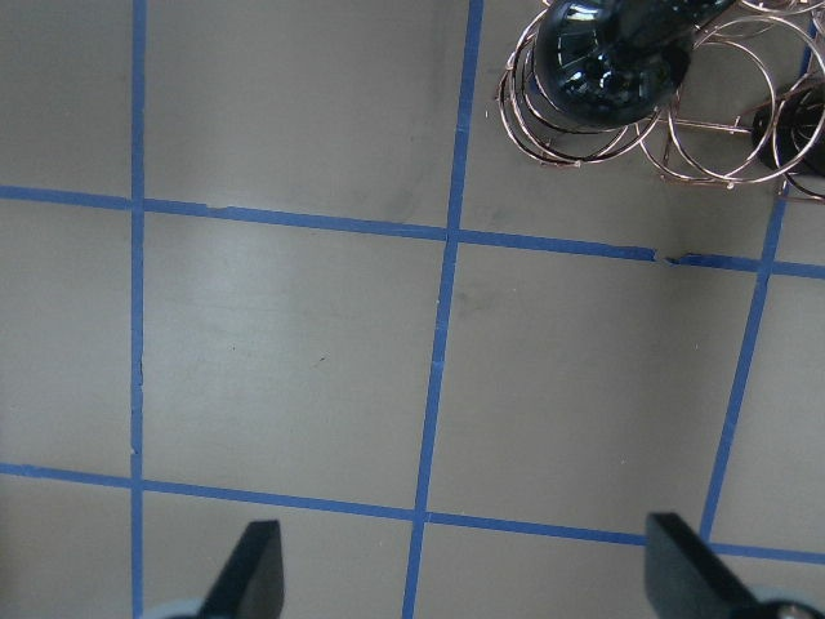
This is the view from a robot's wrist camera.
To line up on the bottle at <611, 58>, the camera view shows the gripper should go up.
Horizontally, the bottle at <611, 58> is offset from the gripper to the right.
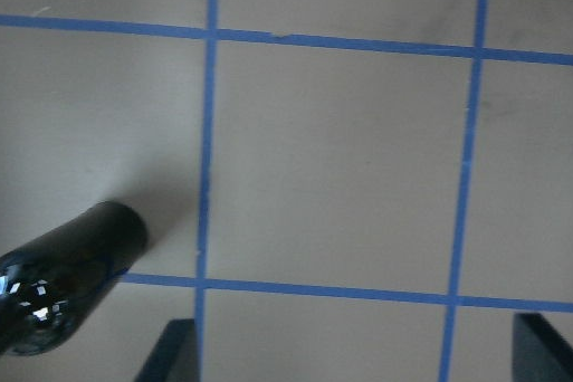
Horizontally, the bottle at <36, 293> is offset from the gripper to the left.
